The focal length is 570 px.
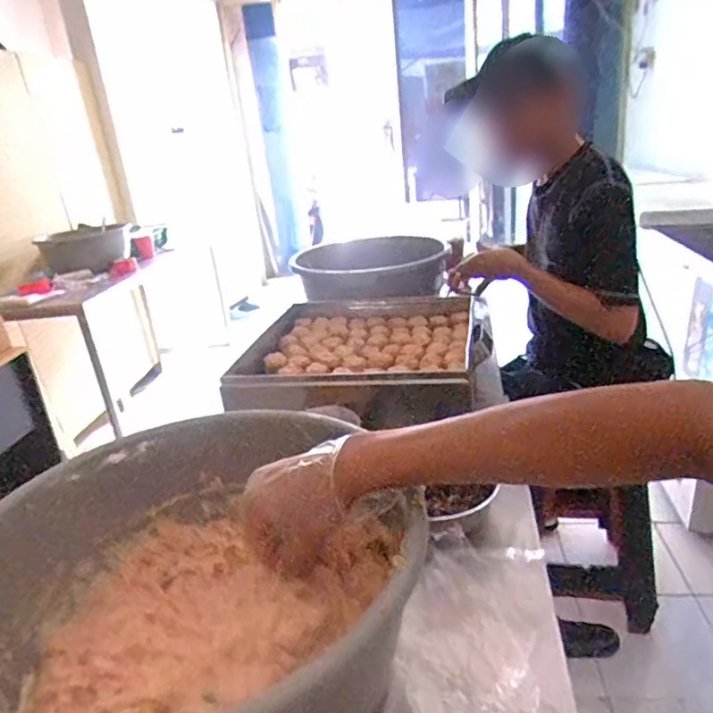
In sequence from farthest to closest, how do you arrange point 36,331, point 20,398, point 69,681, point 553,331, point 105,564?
point 36,331 > point 20,398 > point 553,331 > point 105,564 > point 69,681

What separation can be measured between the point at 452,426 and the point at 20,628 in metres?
0.41

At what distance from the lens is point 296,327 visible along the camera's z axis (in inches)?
48.14

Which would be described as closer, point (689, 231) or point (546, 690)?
point (546, 690)

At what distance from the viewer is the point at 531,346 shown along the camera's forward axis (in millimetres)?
1403

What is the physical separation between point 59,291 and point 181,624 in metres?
1.85

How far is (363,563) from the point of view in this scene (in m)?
0.52

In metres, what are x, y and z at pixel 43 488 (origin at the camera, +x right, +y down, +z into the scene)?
(-0.299, 0.126, 0.547)

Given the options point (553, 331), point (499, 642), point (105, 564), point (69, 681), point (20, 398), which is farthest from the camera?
point (20, 398)

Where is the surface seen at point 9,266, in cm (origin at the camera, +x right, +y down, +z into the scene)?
(-141.0, -36.5, 232.7)

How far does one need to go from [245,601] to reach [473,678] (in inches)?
7.92

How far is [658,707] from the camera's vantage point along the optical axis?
4.117 feet

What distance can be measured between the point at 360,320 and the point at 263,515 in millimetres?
792

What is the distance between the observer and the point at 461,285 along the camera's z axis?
153.6 cm

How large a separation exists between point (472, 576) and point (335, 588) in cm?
14.3

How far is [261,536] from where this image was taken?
504mm

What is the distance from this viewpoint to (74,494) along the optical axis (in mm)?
568

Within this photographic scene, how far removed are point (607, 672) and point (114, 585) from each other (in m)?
1.24

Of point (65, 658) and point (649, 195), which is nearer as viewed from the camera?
point (65, 658)

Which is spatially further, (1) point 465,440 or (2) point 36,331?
(2) point 36,331

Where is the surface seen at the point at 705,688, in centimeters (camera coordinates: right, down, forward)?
(78.0, 74.2, 128.0)

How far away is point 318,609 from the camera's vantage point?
17.82 inches

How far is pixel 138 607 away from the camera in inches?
20.78
